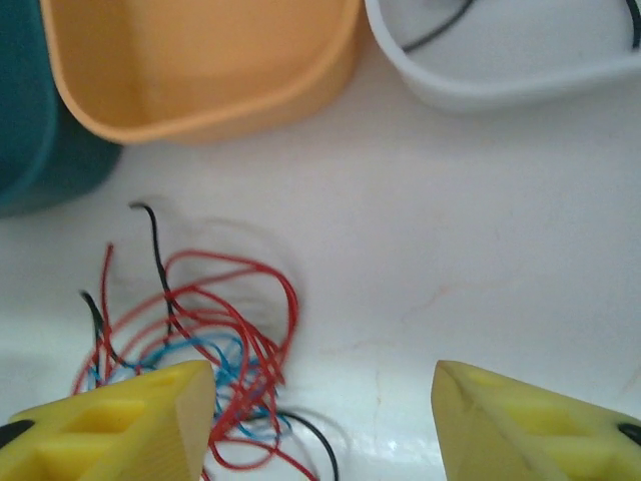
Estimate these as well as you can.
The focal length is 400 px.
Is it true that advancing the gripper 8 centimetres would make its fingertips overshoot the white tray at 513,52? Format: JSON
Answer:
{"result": false}
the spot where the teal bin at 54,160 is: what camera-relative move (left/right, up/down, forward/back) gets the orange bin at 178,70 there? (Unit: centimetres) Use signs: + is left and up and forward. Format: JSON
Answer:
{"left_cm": 5.2, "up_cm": -6.8, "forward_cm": -4.4}
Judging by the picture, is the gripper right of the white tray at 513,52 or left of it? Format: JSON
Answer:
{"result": "left"}
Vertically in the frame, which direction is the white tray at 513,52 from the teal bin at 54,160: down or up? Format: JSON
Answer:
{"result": "up"}
